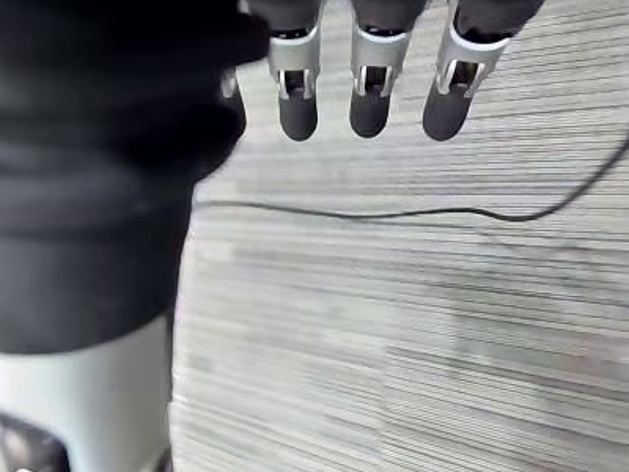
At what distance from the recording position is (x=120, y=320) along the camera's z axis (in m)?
0.087

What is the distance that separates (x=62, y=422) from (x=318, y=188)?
593mm

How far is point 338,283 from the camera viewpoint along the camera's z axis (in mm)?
659

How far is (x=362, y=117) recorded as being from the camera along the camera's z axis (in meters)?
0.177

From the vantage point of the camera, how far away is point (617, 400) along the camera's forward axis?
1.739ft

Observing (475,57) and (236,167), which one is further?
(236,167)

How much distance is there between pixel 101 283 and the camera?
7.9cm

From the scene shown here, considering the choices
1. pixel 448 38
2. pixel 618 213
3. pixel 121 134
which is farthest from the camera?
pixel 618 213

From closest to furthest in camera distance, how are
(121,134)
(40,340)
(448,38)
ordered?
(121,134) → (40,340) → (448,38)

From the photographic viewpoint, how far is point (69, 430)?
0.319 ft

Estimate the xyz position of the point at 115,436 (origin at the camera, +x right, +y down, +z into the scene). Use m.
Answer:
(-0.044, 0.044, 0.103)

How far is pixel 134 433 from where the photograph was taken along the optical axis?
0.107 metres

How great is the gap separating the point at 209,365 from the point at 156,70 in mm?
754

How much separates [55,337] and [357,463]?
64.0cm

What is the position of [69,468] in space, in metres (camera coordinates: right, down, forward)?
(-0.054, 0.051, 0.103)

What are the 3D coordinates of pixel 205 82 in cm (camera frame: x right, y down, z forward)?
(-1.5, -2.1, 6.5)

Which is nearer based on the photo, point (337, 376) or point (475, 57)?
point (475, 57)

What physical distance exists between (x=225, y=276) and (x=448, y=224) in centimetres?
35.0

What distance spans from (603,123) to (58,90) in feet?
1.998

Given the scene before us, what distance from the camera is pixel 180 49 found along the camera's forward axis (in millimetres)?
59

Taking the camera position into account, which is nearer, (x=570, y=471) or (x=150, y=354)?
(x=150, y=354)

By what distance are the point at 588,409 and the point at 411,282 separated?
9.13 inches

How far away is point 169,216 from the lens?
7.7cm
